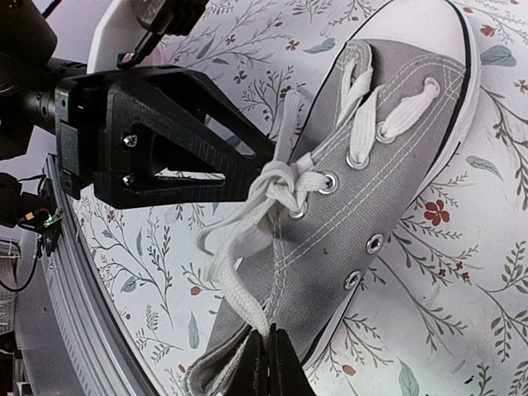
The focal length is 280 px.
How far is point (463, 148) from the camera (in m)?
0.129
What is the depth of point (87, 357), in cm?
27.4
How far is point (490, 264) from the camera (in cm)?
10.9
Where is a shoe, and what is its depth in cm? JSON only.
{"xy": [391, 115], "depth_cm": 10.2}
